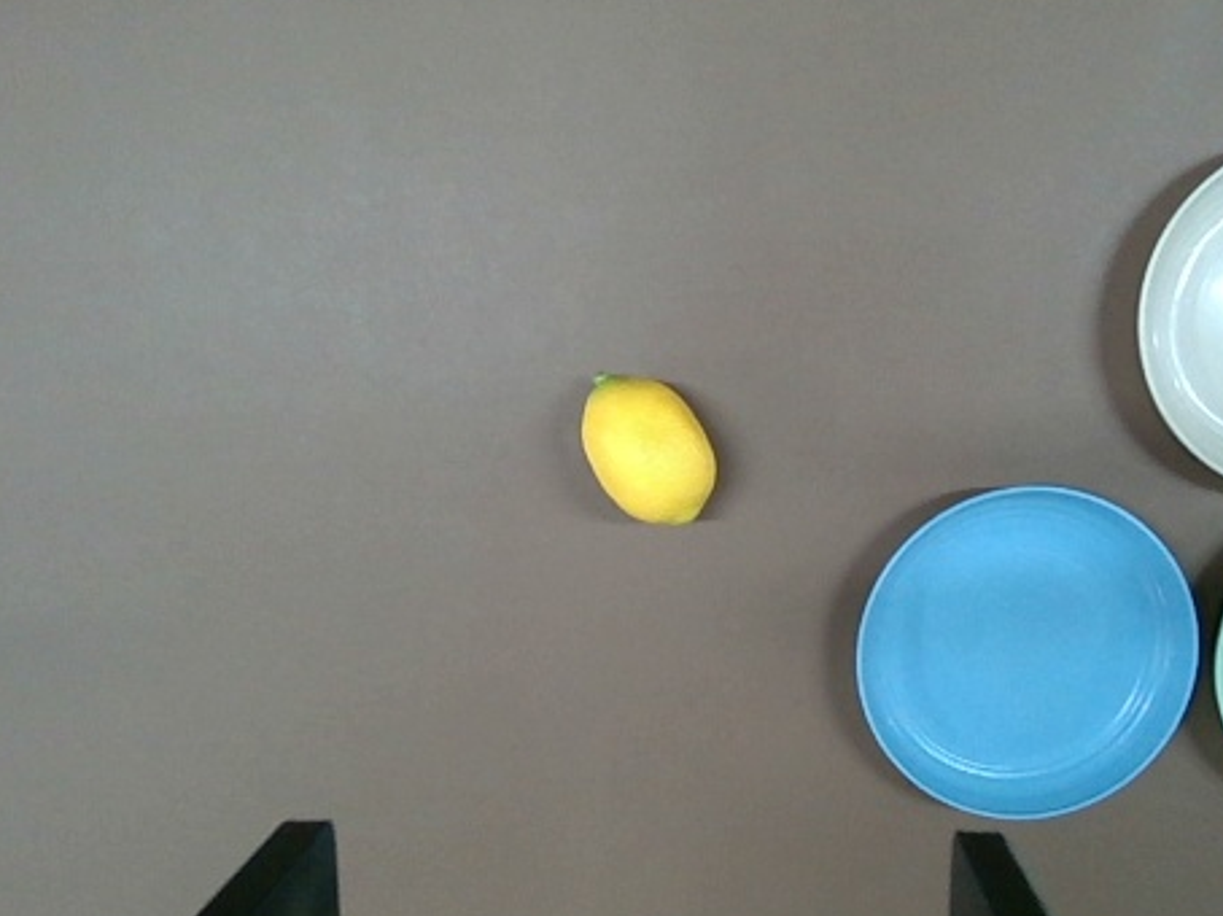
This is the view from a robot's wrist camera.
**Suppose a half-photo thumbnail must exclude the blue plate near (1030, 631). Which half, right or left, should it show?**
Left

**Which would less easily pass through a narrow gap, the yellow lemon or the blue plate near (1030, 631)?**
The blue plate

